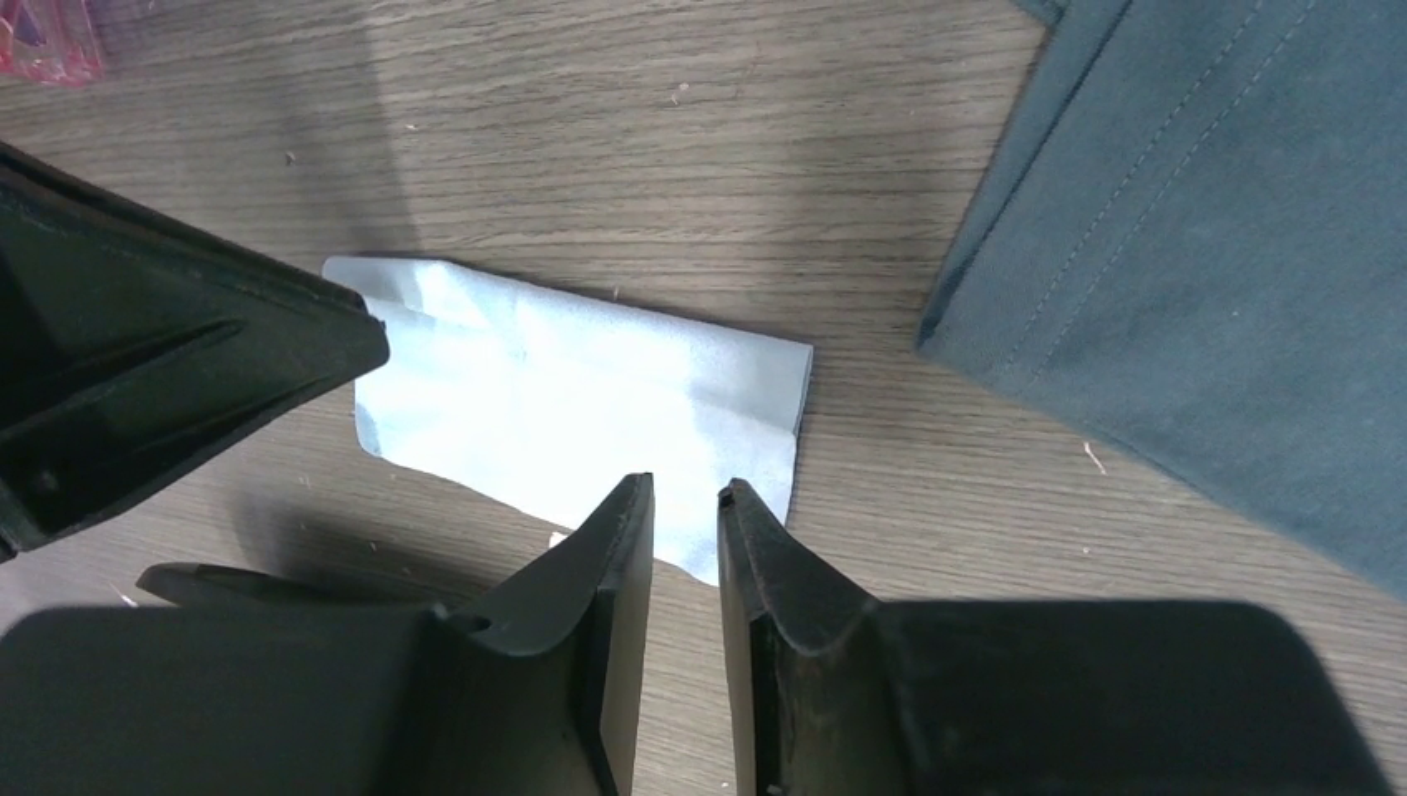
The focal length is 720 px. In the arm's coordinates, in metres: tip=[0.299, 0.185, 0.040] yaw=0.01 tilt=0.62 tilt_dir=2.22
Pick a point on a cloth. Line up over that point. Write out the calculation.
Cloth: at (550, 390)
Going straight down, the gripper lands at: (732, 436)
Error right in the image ≈ -0.052 m
Error up in the image ≈ 0.006 m
Image right, in the arm's axes = (cos(yaw), sin(yaw)) = (cos(0.01), sin(0.01)) = (1.000, 0.010)
Image up, in the arm's axes = (-sin(yaw), cos(yaw)) = (-0.010, 1.000)
Move = error right × image right + error up × image up = -0.052 × (1.000, 0.010) + 0.006 × (-0.010, 1.000) = (-0.052, 0.005) m
Target = tip + move = (0.299, 0.185) + (-0.052, 0.005) = (0.247, 0.190) m
Length of the move = √((-0.052)² + 0.005²) = 0.052 m
Already lined up (within 0.02 m)? 0.052 ≥ 0.02, so no
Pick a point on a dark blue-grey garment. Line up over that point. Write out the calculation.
Dark blue-grey garment: at (1170, 299)
Going straight down, the gripper lands at: (732, 436)
Error right in the image ≈ 0.083 m
Error up in the image ≈ 0.043 m
Image right, in the arm's axes = (cos(yaw), sin(yaw)) = (cos(0.01), sin(0.01)) = (1.000, 0.010)
Image up, in the arm's axes = (-sin(yaw), cos(yaw)) = (-0.010, 1.000)
Move = error right × image right + error up × image up = 0.083 × (1.000, 0.010) + 0.043 × (-0.010, 1.000) = (0.083, 0.044) m
Target = tip + move = (0.299, 0.185) + (0.083, 0.044) = (0.382, 0.229) m
Length of the move = √(0.083² + 0.044²) = 0.094 m
Already lined up (within 0.02 m)? 0.094 ≥ 0.02, so no
